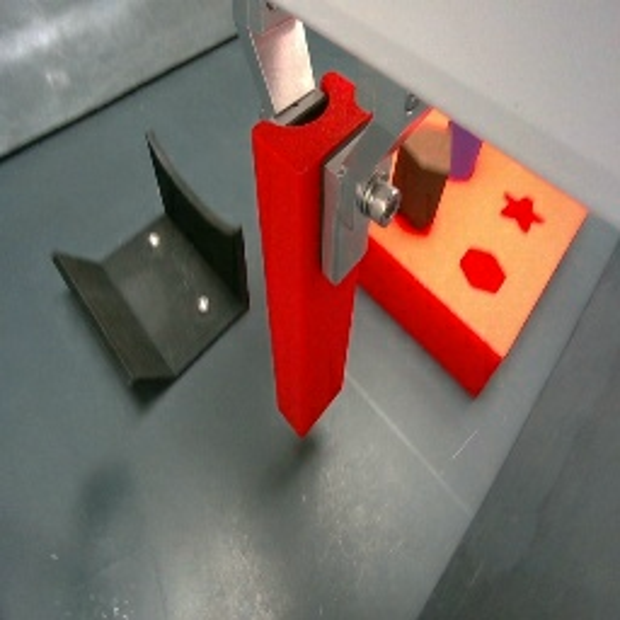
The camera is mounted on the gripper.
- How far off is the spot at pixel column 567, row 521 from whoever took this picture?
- about 8.5 in
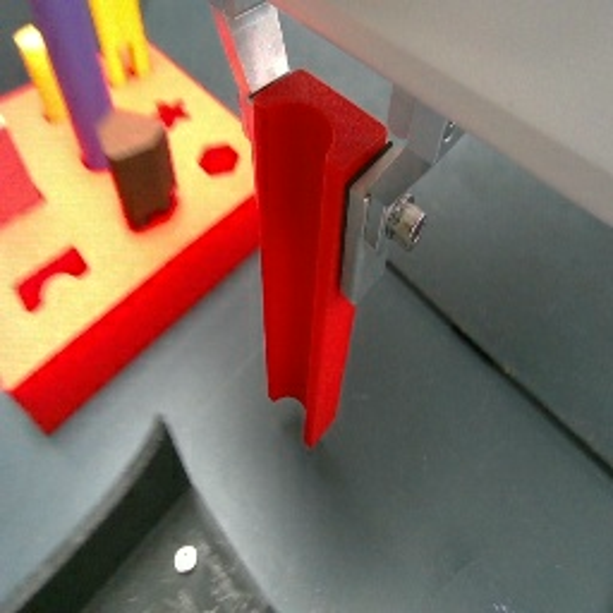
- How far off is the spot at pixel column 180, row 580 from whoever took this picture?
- about 8.2 in
